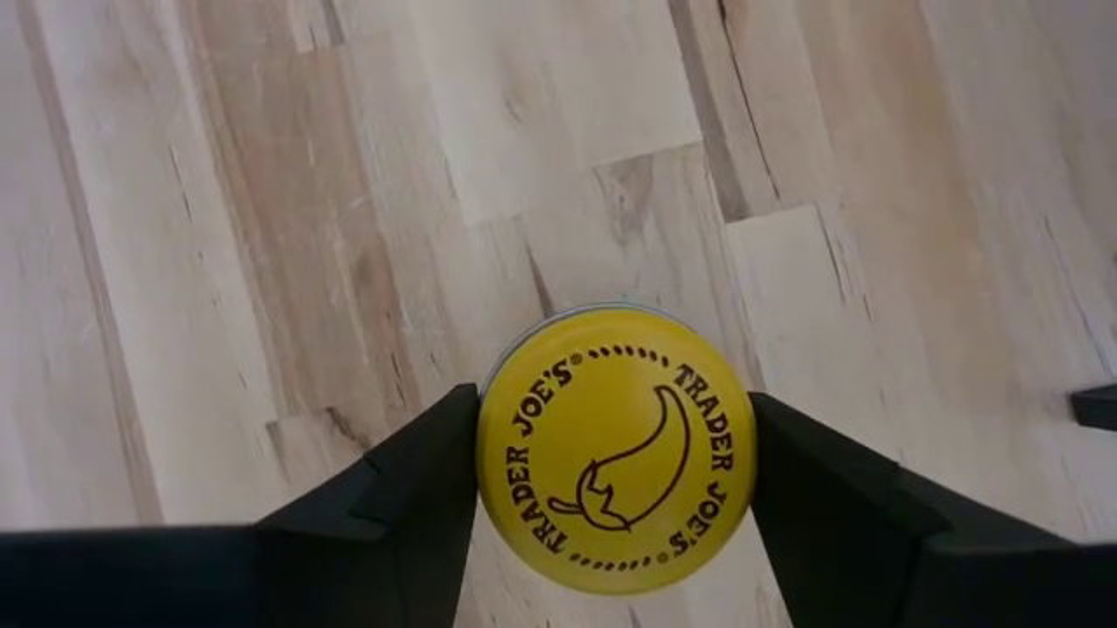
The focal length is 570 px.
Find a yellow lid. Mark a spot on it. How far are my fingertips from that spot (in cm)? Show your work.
Where the fingertips would meet: pixel (615, 414), depth ≈ 10.9 cm
Yellow lid: pixel (618, 426), depth ≈ 9.3 cm
Forward = object depth - fingertip depth = 9.3 - 10.9 = -1.6 cm
Right of the fingertips ≈ -0.1 cm
Down from the fingertips ≈ -0.1 cm
Distance = sqrt(forward^2 + right^2 + down^2) = sqrt((-1.6)^2 + (-0.1)^2 + (-0.1)^2) = 1.6 cm
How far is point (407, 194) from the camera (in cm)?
20.4
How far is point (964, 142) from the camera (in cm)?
20.2
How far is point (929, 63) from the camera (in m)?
0.20
